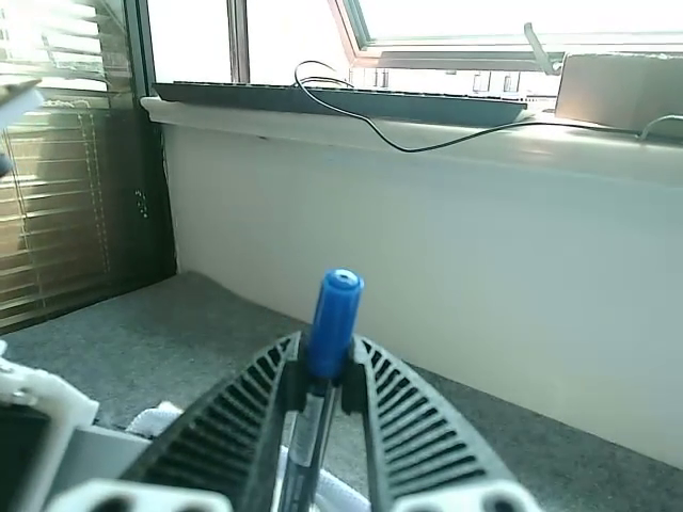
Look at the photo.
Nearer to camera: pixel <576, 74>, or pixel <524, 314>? pixel <576, 74>
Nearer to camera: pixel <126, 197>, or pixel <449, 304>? pixel <449, 304>
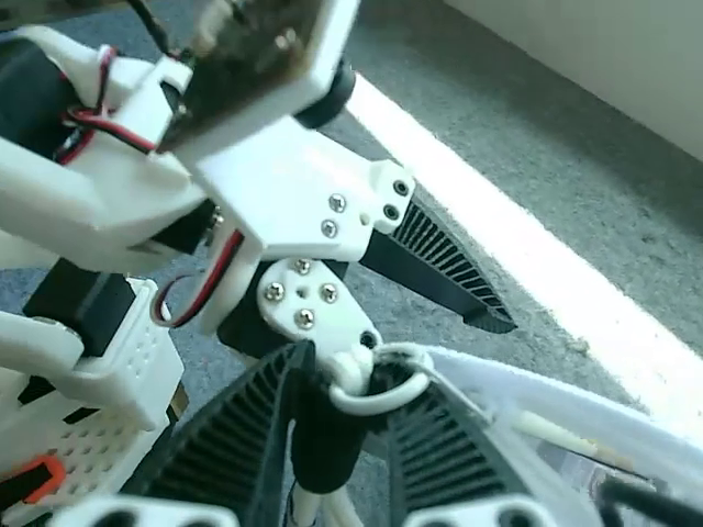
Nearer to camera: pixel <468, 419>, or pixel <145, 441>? pixel <468, 419>
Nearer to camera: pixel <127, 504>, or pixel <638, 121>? pixel <127, 504>
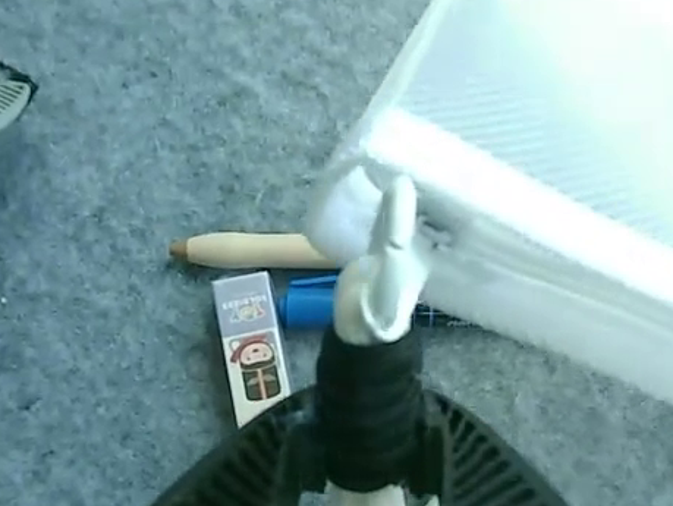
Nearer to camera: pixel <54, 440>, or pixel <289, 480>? pixel <289, 480>
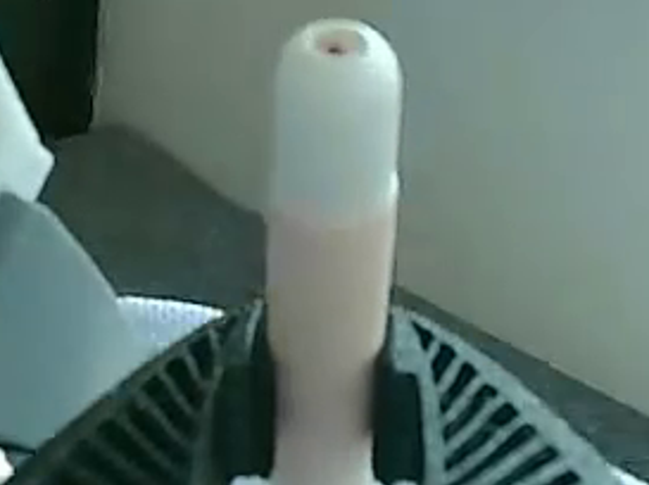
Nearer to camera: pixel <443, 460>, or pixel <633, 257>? pixel <443, 460>
